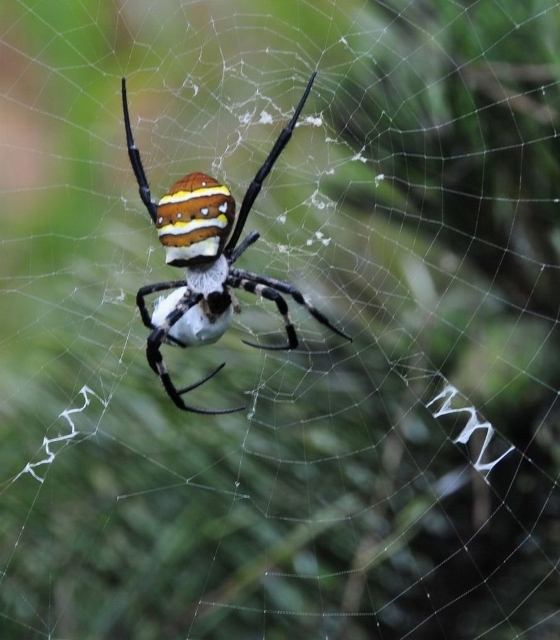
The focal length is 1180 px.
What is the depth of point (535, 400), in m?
0.085
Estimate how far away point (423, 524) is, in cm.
8.7
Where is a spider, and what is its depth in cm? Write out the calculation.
Pixel: (206, 264)
Opposite edges: (125, 79), (204, 412)
Apparent size = √((204 - 125)² + (412 - 79)²) = 342 px
Physical size ≈ 3.7 cm
Depth = focal length · physical size / apparent size = 1180 · 3.7 / 342 = 12.8 cm
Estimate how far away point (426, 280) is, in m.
0.092
